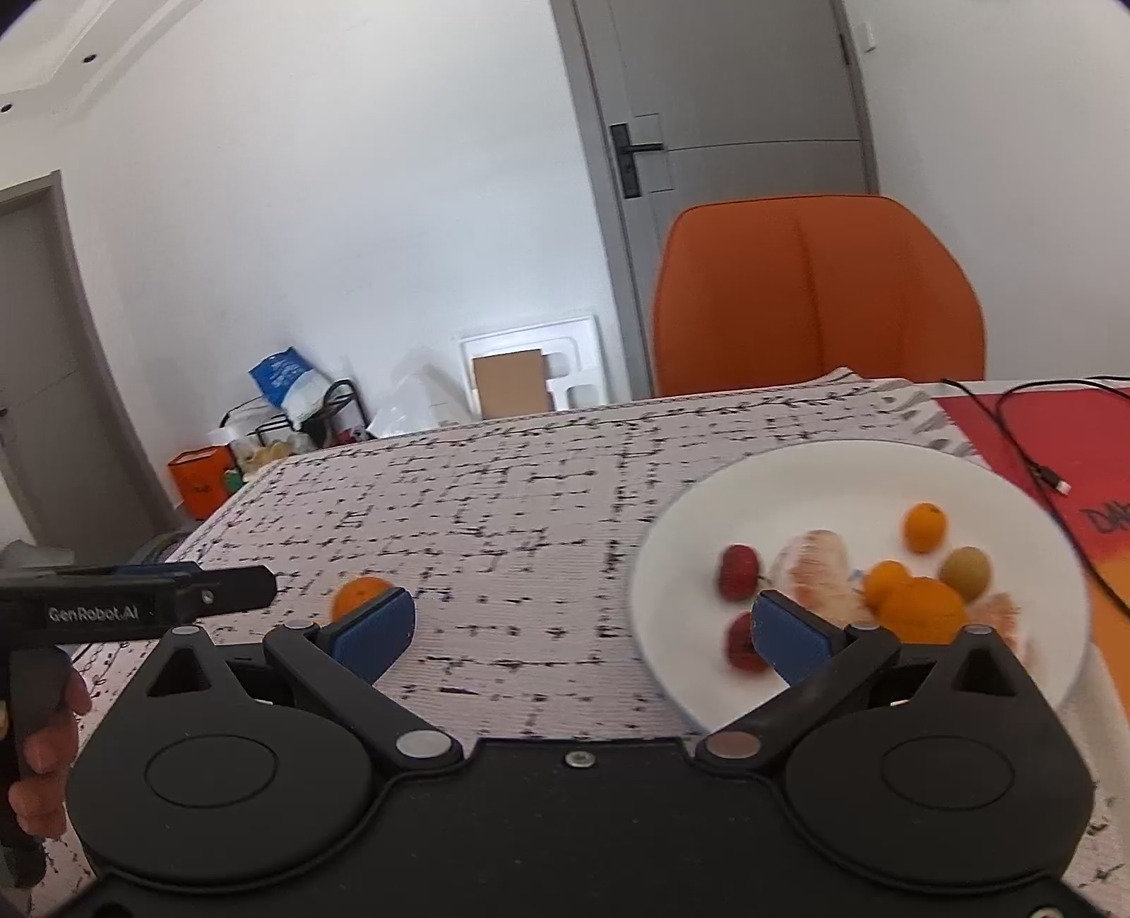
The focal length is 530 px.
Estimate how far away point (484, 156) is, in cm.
141.6
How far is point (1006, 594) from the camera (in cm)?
16.3
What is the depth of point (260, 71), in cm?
126.3
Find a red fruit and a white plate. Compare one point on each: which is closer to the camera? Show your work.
Red fruit: pixel (739, 568), depth ≈ 22.4 cm
White plate: pixel (857, 489), depth ≈ 25.6 cm
Comparison: 22.4 < 25.6
Answer: red fruit
